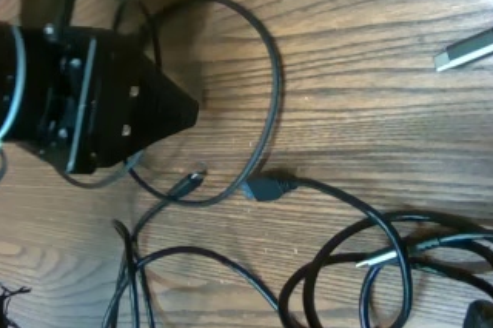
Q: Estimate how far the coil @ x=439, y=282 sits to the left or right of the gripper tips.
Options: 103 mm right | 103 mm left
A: 103 mm right
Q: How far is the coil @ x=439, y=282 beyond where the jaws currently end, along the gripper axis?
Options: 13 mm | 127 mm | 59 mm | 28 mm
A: 127 mm
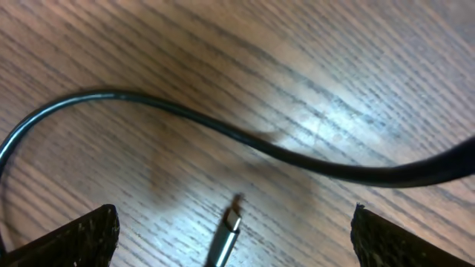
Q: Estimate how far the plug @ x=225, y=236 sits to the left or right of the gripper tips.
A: 6 mm left
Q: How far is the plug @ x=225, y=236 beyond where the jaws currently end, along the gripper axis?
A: 15 mm
